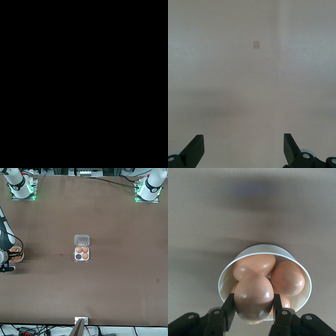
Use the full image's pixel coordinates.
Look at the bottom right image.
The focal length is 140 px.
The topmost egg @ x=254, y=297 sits 130 millimeters from the camera.
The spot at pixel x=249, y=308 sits 131 millimeters from the camera.
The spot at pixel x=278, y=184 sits 156 millimeters from the camera.
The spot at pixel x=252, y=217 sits 177 millimeters from the camera.
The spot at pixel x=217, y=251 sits 206 millimeters from the camera.
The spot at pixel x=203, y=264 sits 220 millimeters from the camera.
